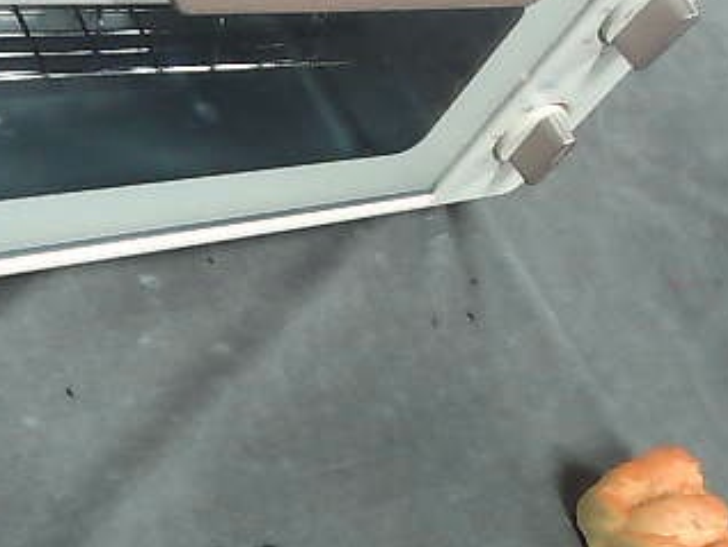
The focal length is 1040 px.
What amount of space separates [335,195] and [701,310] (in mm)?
261

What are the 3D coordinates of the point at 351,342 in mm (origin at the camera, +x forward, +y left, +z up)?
(474, 6, -31)

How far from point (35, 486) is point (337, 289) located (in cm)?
18.1

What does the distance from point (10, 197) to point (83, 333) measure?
0.267 feet

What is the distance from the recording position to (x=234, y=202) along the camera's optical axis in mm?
425

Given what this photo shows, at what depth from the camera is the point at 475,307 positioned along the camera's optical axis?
1.733ft

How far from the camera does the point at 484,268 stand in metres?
0.550

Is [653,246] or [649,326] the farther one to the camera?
[653,246]

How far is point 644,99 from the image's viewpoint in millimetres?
732

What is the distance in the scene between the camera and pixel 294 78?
1.550 ft

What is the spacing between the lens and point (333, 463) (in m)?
0.429

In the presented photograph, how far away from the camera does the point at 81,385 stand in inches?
15.39

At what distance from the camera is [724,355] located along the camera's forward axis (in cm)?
60.6

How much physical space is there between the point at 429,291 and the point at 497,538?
0.421 ft

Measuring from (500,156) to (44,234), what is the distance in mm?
226

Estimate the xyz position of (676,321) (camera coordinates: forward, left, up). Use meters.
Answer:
(0.603, -0.172, -0.028)

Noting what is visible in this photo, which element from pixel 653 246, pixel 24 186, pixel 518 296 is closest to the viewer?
pixel 24 186

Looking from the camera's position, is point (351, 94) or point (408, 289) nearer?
point (351, 94)

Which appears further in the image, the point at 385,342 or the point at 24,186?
the point at 385,342

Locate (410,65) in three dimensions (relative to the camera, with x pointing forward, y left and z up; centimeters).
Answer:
(45.3, -1.9, 8.8)

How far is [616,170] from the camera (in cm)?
66.6

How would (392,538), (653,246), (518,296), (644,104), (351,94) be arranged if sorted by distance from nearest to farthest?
(392,538) → (351,94) → (518,296) → (653,246) → (644,104)

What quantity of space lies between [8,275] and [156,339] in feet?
0.214
